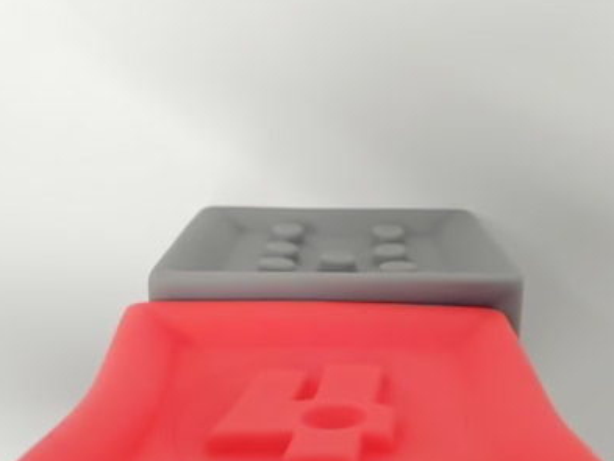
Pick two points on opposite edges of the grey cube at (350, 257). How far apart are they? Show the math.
Actual size ≈ 5.5 cm
Edges: (172, 243), (517, 271)
Apparent size = √((517 - 172)² + (271 - 243)²) = 346 px
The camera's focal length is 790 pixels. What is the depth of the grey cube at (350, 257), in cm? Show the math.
Depth = focal length · actual size / apparent size = 790 · 5.5 / 346 = 12.6 cm
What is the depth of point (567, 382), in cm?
17.5
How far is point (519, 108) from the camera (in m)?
0.16
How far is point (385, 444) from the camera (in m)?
0.08
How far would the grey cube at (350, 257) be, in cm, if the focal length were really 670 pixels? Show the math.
Depth = focal length · actual size / apparent size = 670 · 5.5 / 346 = 10.7 cm
